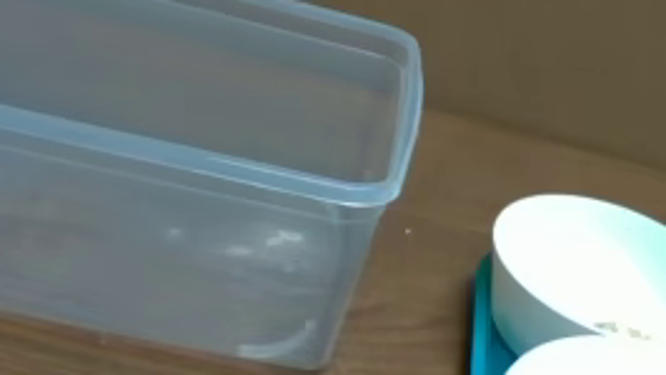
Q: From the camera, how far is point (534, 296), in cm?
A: Approx. 33.1 cm.
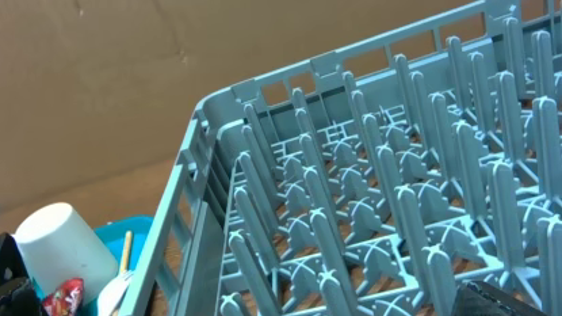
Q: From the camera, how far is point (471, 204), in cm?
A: Approx. 33.0 cm.
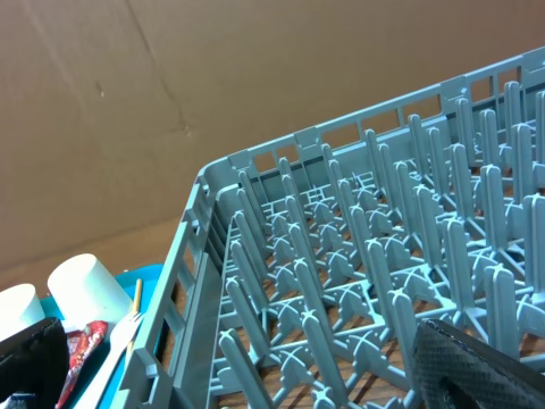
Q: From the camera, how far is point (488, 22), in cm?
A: Approx. 51.3 cm.
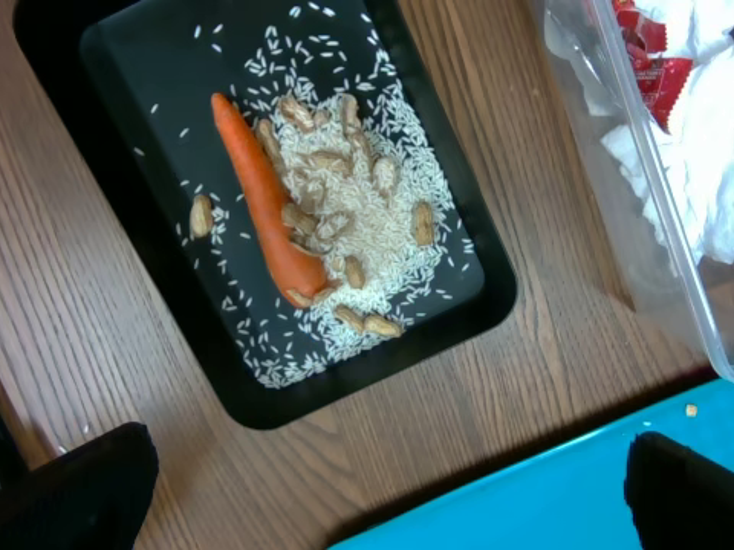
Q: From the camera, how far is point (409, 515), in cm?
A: Approx. 34.6 cm.
